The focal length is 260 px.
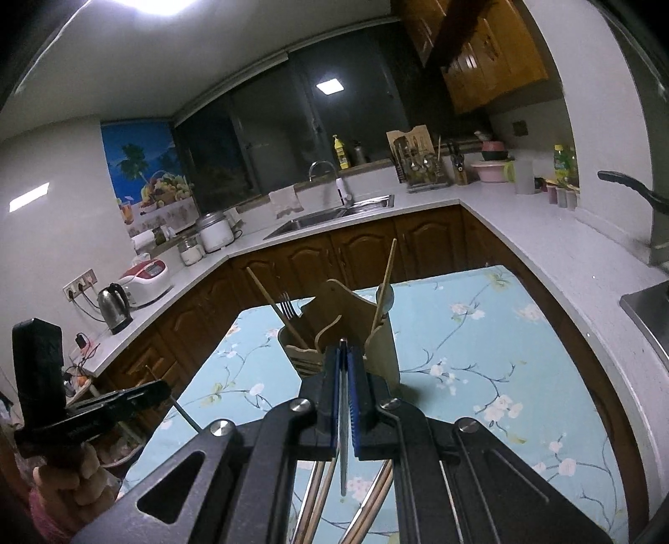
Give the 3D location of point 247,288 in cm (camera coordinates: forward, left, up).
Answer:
(165.7, 61.8, -0.6)

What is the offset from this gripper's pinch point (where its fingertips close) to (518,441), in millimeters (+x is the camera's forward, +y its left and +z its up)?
(87, -217, -152)

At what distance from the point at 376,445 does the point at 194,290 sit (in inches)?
57.87

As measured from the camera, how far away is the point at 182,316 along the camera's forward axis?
3.835ft

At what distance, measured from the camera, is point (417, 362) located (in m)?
0.41

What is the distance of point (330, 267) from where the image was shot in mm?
1459

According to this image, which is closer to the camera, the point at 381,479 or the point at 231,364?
the point at 381,479

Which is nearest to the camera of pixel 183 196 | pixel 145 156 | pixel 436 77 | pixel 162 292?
pixel 162 292

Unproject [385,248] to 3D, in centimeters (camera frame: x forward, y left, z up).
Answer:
(134.2, -24.0, 20.3)

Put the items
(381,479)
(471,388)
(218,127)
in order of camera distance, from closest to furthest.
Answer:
(381,479)
(471,388)
(218,127)

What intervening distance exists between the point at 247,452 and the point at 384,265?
136.8 centimetres

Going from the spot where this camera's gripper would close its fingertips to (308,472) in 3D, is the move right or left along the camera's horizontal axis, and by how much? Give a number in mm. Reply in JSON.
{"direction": "left", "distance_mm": 43}

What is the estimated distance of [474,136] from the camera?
1.46 metres

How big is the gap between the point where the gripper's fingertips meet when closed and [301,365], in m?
0.26

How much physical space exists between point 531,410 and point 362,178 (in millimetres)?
1714

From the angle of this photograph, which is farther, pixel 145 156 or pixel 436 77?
pixel 145 156

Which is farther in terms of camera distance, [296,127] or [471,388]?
[296,127]

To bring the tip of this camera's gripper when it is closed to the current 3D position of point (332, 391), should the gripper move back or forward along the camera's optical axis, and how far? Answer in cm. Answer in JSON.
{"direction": "back", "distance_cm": 4.1}

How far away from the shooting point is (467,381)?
334 mm

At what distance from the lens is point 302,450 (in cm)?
6.7

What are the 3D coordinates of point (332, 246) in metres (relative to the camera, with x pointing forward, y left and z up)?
(1.396, 0.039, 0.220)

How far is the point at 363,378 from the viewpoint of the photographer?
94 mm

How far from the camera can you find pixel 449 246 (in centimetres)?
125.4

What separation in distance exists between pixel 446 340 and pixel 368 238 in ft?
3.19

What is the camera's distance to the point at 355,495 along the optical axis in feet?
0.77

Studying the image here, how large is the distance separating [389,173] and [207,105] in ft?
6.01

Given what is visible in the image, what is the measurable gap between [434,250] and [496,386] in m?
1.07
